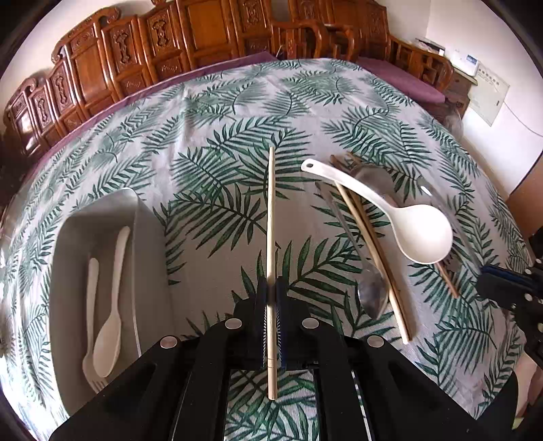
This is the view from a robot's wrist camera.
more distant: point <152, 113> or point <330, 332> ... Point <152, 113>
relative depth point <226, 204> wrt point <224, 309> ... 5 centimetres
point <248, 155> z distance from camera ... 24 centimetres
